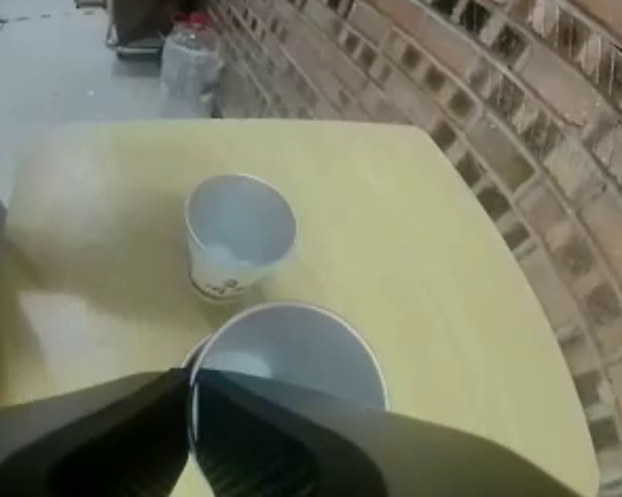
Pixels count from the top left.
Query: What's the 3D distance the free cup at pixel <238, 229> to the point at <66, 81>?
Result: 175.4 centimetres
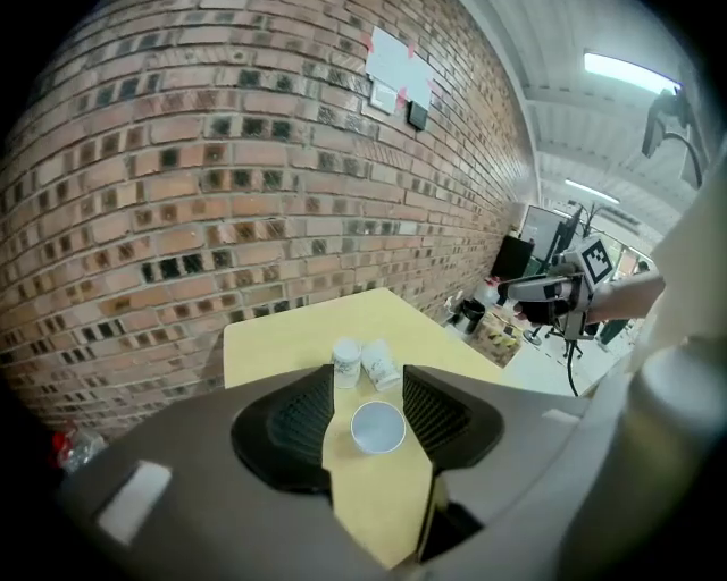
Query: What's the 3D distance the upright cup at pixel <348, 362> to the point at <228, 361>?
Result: 28.8 centimetres
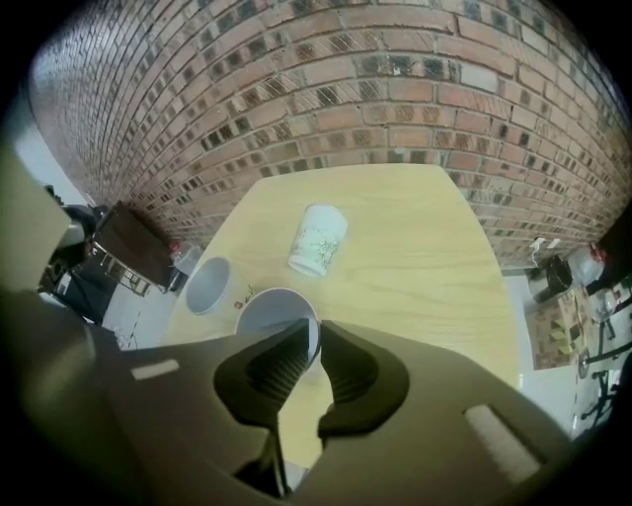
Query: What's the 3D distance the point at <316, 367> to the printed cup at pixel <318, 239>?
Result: 15.8 centimetres
